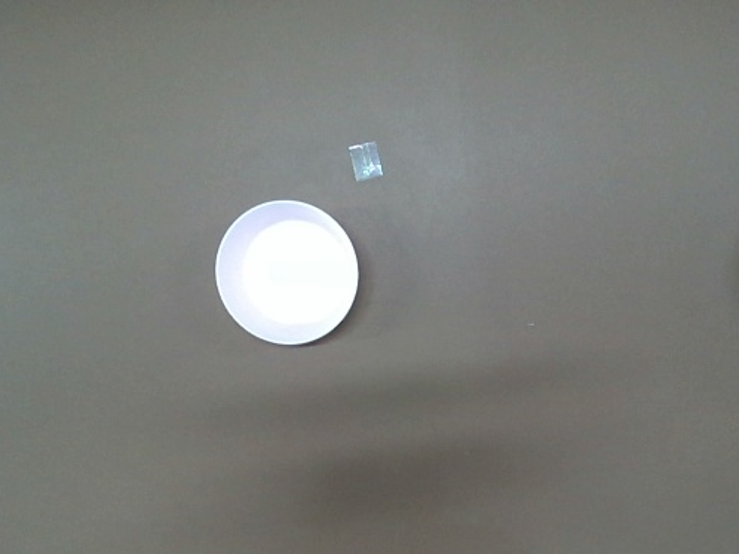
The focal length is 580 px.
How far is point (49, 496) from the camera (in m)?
0.562
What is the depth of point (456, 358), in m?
0.536
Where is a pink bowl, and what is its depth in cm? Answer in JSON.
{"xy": [287, 274], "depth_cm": 51.9}
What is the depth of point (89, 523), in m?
0.568
